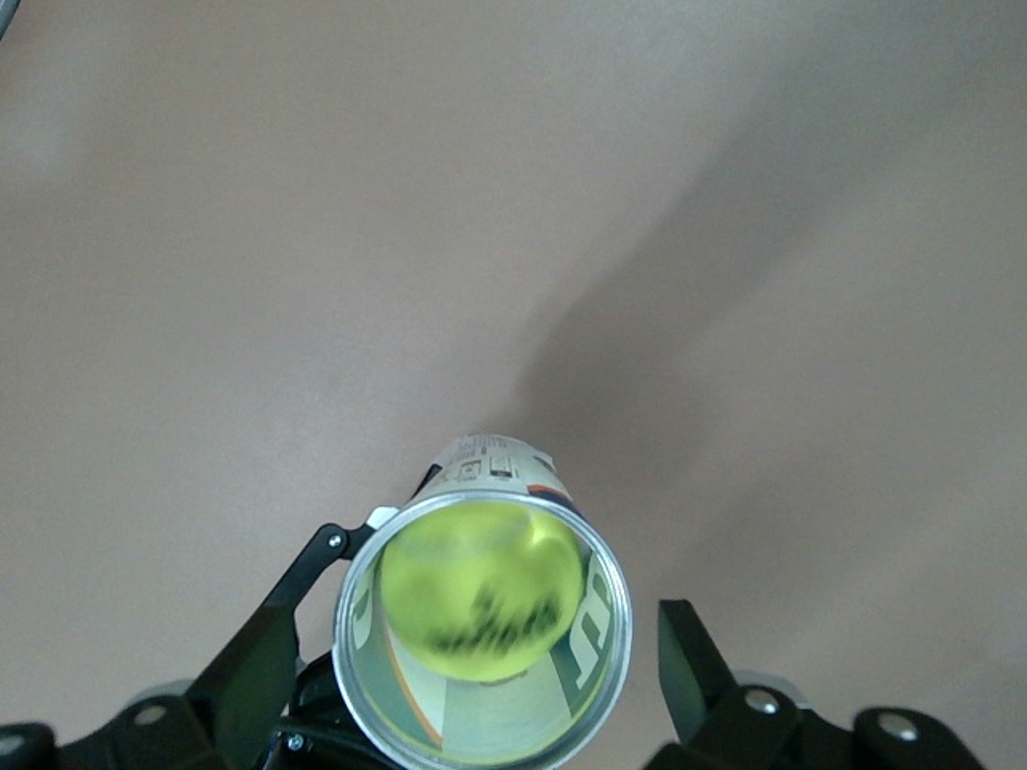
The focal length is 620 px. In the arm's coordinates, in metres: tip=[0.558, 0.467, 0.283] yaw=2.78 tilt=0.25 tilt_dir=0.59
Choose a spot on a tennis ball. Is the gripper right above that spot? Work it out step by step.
Tennis ball: at (478, 578)
Spot straight below the gripper: (504, 521)
Offset right in the picture ≈ -0.007 m
Offset up in the picture ≈ -0.018 m
Picture right, in the arm's axes = (cos(yaw), sin(yaw)) = (cos(2.78), sin(2.78)) = (-0.935, 0.354)
Picture up, in the arm's axes = (-sin(yaw), cos(yaw)) = (-0.354, -0.935)
Move = offset right × picture right + offset up × picture up = -0.007 × (-0.935, 0.354) + (-0.018) × (-0.354, -0.935) = (0.013, 0.014) m
New position = tip + move = (0.558, 0.467) + (0.013, 0.014) = (0.571, 0.481) m
Length of the move = √(0.013² + 0.014²) = 0.019 m
Lined up (within 0.02 m)? 0.019 < 0.02, so yes
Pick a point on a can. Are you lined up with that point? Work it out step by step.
Can: at (429, 717)
Spot straight below the gripper: (504, 521)
Offset right in the picture ≈ -0.019 m
Offset up in the picture ≈ -0.051 m
Picture right, in the arm's axes = (cos(yaw), sin(yaw)) = (cos(2.78), sin(2.78)) = (-0.935, 0.354)
Picture up, in the arm's axes = (-sin(yaw), cos(yaw)) = (-0.354, -0.935)
Move = offset right × picture right + offset up × picture up = -0.019 × (-0.935, 0.354) + (-0.051) × (-0.354, -0.935) = (0.036, 0.041) m
New position = tip + move = (0.558, 0.467) + (0.036, 0.041) = (0.594, 0.508) m
Length of the move = √(0.036² + 0.041²) = 0.055 m
Lined up (within 0.02 m)? 0.055 ≥ 0.02, so no
